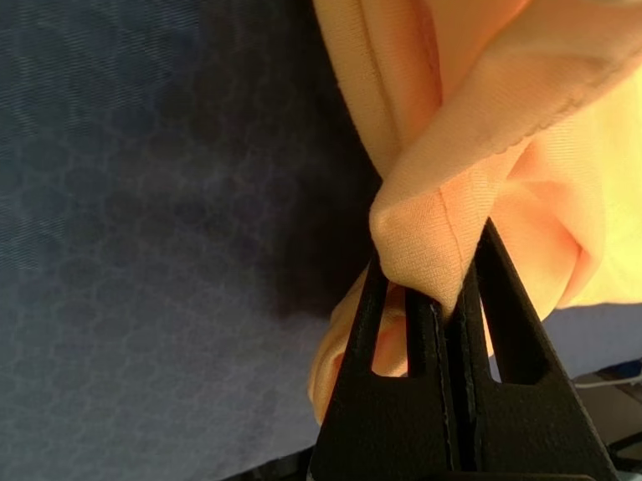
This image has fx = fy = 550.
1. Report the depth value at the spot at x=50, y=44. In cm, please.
Around 8 centimetres.
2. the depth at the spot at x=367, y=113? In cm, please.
About 10 centimetres.
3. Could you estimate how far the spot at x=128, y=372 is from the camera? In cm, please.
Maybe 12 centimetres.
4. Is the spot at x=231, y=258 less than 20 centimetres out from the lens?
Yep
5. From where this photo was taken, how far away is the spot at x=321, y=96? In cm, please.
Its depth is about 11 centimetres.
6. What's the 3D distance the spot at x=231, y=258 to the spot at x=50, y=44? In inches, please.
About 2 inches, straight-line.
